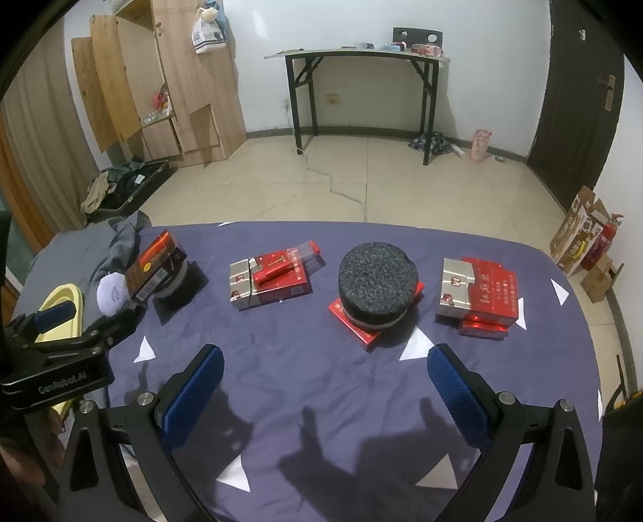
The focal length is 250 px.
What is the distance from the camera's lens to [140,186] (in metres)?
1.458

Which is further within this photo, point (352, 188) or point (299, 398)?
point (352, 188)

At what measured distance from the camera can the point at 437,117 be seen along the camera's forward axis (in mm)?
1707

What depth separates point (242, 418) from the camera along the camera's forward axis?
0.216 m

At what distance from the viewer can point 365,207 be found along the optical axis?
1.326 metres

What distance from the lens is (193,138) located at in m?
1.612

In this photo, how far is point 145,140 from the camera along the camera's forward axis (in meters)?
1.584

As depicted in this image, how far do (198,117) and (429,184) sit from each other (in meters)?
1.714

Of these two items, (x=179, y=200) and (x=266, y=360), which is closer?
(x=266, y=360)

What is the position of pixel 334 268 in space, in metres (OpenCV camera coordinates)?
(0.016, 0.010, 0.326)

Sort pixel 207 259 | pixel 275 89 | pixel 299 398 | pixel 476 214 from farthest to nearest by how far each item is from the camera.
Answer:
pixel 275 89, pixel 476 214, pixel 207 259, pixel 299 398

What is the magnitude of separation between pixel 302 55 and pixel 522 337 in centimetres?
168.4

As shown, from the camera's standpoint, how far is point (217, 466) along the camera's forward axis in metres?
0.178

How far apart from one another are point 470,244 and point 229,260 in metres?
0.359

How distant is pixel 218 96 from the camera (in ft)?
4.908

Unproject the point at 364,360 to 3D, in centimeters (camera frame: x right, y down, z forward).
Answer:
(4.5, 10.4, 24.7)

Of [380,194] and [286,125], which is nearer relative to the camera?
[380,194]

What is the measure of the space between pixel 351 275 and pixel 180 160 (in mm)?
2157

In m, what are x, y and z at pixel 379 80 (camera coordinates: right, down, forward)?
(0.454, -1.445, 1.588)

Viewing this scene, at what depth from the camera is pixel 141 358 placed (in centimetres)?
26.8

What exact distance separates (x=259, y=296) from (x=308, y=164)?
1.533 metres

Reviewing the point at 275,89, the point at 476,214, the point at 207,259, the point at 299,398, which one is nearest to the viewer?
the point at 299,398

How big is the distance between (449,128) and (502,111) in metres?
0.566
